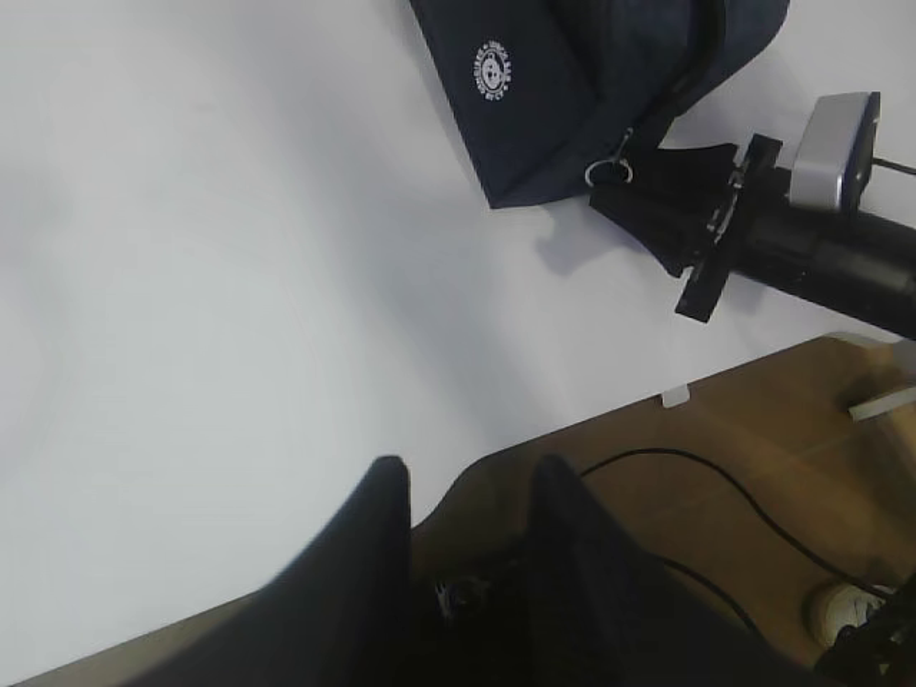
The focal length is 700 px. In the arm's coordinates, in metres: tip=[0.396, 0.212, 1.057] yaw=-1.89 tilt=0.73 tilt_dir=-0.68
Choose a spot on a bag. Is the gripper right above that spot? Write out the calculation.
Bag: pixel (554, 82)
Spot straight below the gripper: (292, 528)
Error right in the picture ≈ 0.117 m
Error up in the picture ≈ 0.249 m
Picture right, in the arm's axes = (cos(yaw), sin(yaw)) = (cos(-1.89), sin(-1.89)) = (-0.314, -0.949)
Picture up, in the arm's axes = (-sin(yaw), cos(yaw)) = (0.949, -0.314)
Move = error right × picture right + error up × picture up = 0.117 × (-0.314, -0.949) + 0.249 × (0.949, -0.314) = (0.200, -0.189) m
Target = tip + move = (0.396, 0.212) + (0.200, -0.189) = (0.596, 0.023) m
Length of the move = √(0.200² + (-0.189)²) = 0.275 m
Lined up (within 0.02 m)? 0.275 ≥ 0.02, so no
